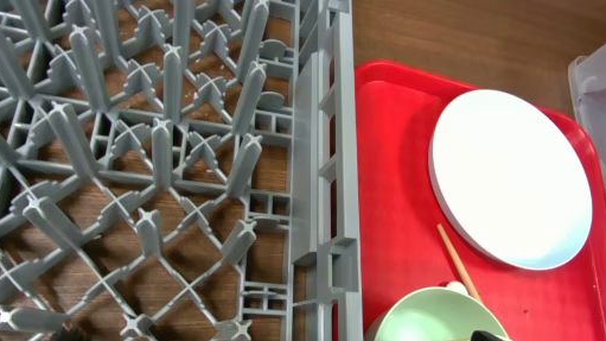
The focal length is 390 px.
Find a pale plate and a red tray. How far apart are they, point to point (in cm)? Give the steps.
Pale plate: at (508, 174), depth ≈ 38.6 cm
Red tray: at (560, 307), depth ≈ 35.9 cm
Gap across the image ≈ 13.2 cm
Depth gap = 38.6 - 35.9 = 2.7 cm
Straight-line distance = √(gap across the image² + depth gap²) = √(13.2² + 2.7²) = 13.5 cm
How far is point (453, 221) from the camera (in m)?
0.344
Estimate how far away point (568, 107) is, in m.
0.452
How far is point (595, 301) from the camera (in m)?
0.372
